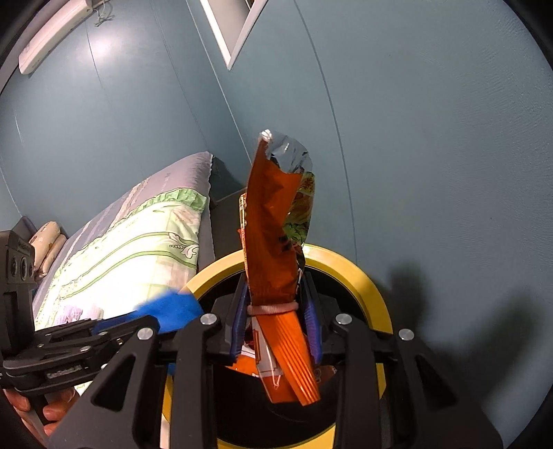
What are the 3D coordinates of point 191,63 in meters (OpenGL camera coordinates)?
(-0.610, 1.183, -1.119)

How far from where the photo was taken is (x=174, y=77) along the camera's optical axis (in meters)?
1.139

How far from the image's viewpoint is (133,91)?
1.086 metres

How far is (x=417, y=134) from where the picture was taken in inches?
3.98

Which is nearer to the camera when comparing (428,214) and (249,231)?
(249,231)

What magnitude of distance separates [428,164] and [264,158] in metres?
0.102

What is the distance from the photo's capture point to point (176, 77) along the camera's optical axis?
3.758 feet

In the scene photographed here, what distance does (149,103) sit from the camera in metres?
1.185

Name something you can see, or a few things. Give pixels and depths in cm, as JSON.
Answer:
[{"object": "orange snack wrapper", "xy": [277, 242], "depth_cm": 10.1}]

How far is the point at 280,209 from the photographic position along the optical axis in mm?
95

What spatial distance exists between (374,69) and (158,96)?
1.664 m

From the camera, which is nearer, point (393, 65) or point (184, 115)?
point (393, 65)

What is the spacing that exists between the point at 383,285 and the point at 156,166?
1.724 m

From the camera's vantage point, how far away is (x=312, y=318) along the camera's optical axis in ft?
0.272

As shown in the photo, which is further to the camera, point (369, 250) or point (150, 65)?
point (150, 65)

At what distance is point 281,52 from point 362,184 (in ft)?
0.664

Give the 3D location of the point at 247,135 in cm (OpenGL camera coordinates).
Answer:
(-15.9, 50.9, -112.1)

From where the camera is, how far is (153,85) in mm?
1121
